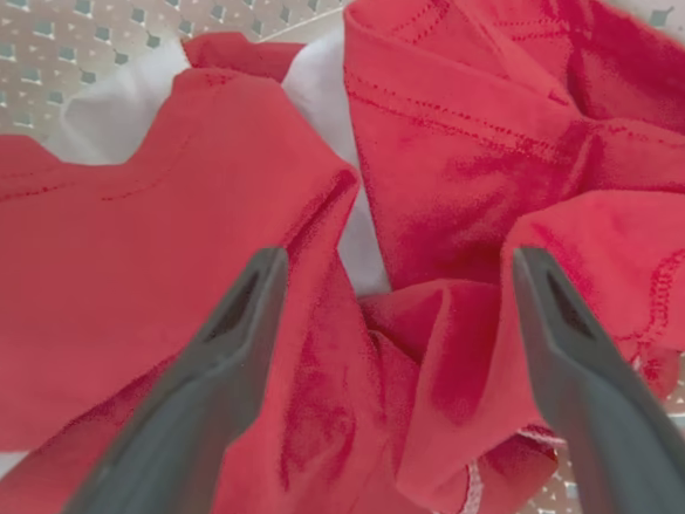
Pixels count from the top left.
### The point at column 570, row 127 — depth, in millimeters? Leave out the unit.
149

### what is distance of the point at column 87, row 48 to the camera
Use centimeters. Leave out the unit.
19.0

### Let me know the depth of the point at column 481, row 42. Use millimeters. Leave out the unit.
152

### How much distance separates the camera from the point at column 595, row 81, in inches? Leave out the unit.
6.5

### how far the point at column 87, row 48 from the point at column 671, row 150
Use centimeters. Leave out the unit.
18.1

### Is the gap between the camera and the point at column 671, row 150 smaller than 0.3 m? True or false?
True.

